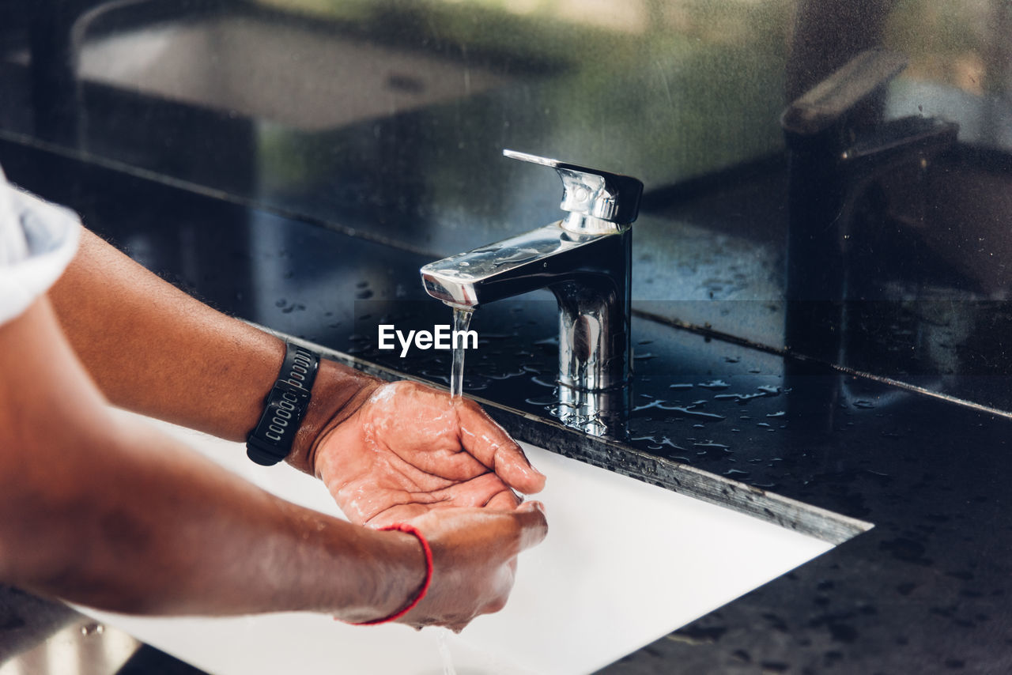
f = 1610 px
Could you check if the black wristband is closer to the camera than 50 centimeters?
[a] No [b] Yes
Answer:
[a]
Which is closer to the camera if you compare the faucet spout located at [573, 284] and the red string bracelet?
[a] the faucet spout [b] the red string bracelet
Answer:
[b]
Please tell me the depth of the spot at pixel [950, 40] as seen from the camera.
[a] 15.7 centimeters [b] 49.2 centimeters [c] 27.8 centimeters [d] 87.2 centimeters
Answer:
[d]
How do the spot at pixel [965, 425] and the spot at pixel [337, 297] compare, which is closer to the camera?
[a] the spot at pixel [337, 297] [b] the spot at pixel [965, 425]
Answer:
[b]
Using depth, how far is the faucet spout located at [573, 284] from the black wristband located at [284, 407]?
[a] 30.9 centimeters [b] 18.1 centimeters
Answer:
[b]
How far away from the viewer does the spot at pixel [683, 251] sit?
[a] 102.1 centimeters [b] 64.0 centimeters [c] 162.9 centimeters [d] 40.1 centimeters
Answer:
[a]
